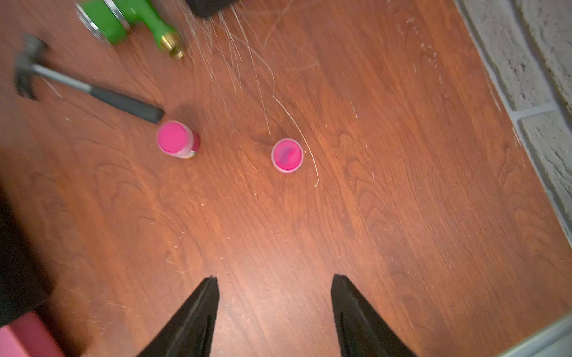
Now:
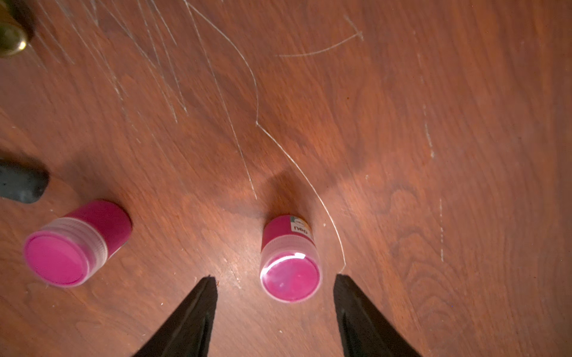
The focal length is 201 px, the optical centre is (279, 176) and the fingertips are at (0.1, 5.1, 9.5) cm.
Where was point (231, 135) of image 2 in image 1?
[260, 101]
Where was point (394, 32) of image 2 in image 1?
[332, 64]
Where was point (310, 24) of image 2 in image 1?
[297, 58]
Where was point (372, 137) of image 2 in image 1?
[327, 106]
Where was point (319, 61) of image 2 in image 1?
[301, 72]
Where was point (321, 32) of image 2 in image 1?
[302, 61]
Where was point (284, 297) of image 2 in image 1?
[284, 167]
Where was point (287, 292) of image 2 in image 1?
[286, 162]
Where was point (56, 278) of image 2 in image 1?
[167, 148]
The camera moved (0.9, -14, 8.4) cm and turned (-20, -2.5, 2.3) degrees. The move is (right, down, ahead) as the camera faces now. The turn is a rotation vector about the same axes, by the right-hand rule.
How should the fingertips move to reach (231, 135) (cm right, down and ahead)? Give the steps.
Same point in image 1: (260, 101)
Lens distortion: small, but non-square pixels can throw off triangulation
Depth by eye ≈ 11.5 cm
Right of the camera ≈ -2.8 cm
Down from the camera ≈ -2.2 cm
From the fingertips = (right, down, depth) - fingertips = (-2.8, -2.2, 11.5) - (0.1, 5.1, 9.5) = (-2.9, -7.3, 2.0) cm
Between the fingers? no
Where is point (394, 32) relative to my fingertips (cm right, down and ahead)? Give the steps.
Same point in image 1: (332, 64)
Lens distortion: small, but non-square pixels can throw off triangulation
Depth by eye ≈ 10.0 cm
Right of the camera ≈ 5.8 cm
Down from the camera ≈ -6.7 cm
From the fingertips = (right, down, depth) - fingertips = (5.8, -6.7, 10.0) - (0.1, 5.1, 9.5) = (5.7, -11.8, 0.5) cm
Between the fingers? no
